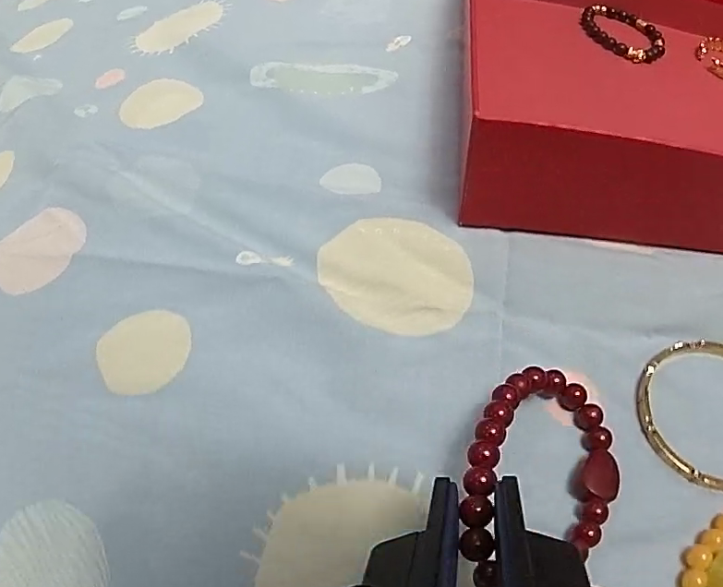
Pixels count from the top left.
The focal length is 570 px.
Along the viewing direction, how far away is the spot at pixel [77, 311]? Tell me briefly.
I'd say 189 mm.
Given the spot at pixel [110, 198] and the spot at pixel [521, 150], return the one closer to the camera. Tell me briefly.
The spot at pixel [521, 150], it seems.
What distance is the spot at pixel [587, 443] from the camera at? Tell me briefly.
The spot at pixel [587, 443] sits about 152 mm away.
Is the spot at pixel [215, 7] nearer than 200 mm to the camera or not? (Y/N)
N
